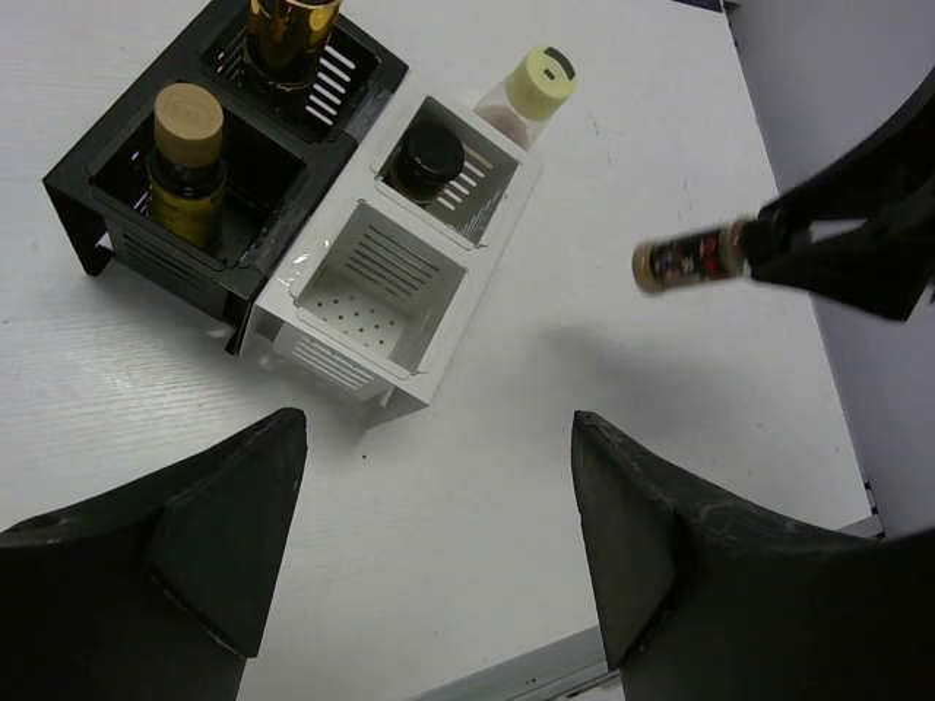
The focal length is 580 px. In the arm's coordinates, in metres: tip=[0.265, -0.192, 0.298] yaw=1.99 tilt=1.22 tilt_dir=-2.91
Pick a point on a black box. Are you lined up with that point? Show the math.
Black box: at (284, 161)
Going straight down, the gripper lands at: (266, 484)
Error right in the image ≈ -0.025 m (as if seen from straight overhead; perspective puts the point's pixel right of the landing spot)
Error up in the image ≈ 0.171 m
Image right, in the arm's axes = (cos(yaw), sin(yaw)) = (cos(1.99), sin(1.99)) = (-0.407, 0.913)
Image up, in the arm's axes = (-sin(yaw), cos(yaw)) = (-0.913, -0.407)
Move = error right · image right + error up · image up = -0.025 · (-0.407, 0.913) + 0.171 · (-0.913, -0.407) = (-0.146, -0.092) m
New position = tip + move = (0.265, -0.192) + (-0.146, -0.092) = (0.119, -0.284) m
Distance to move = √((-0.146)² + (-0.092)²) = 0.173 m
Lined up (within 0.02 m)? 0.173 ≥ 0.02, so no
